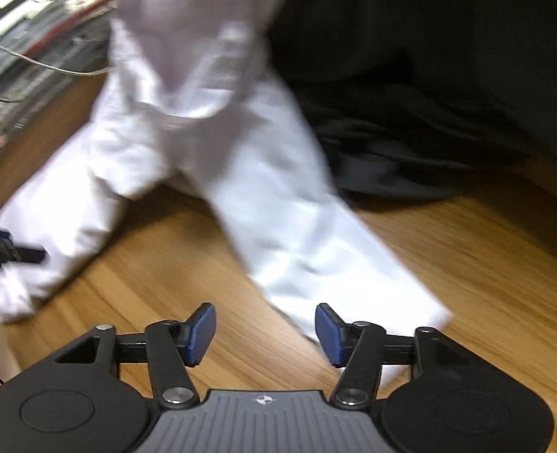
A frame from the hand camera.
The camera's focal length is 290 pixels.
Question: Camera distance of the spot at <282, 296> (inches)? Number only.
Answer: 10.3

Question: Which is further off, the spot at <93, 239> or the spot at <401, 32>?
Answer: spot at <93, 239>

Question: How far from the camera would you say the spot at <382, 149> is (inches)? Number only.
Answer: 12.8

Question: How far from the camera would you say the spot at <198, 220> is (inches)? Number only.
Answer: 12.4

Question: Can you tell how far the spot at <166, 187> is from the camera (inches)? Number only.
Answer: 13.9

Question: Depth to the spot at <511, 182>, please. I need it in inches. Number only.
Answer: 11.3

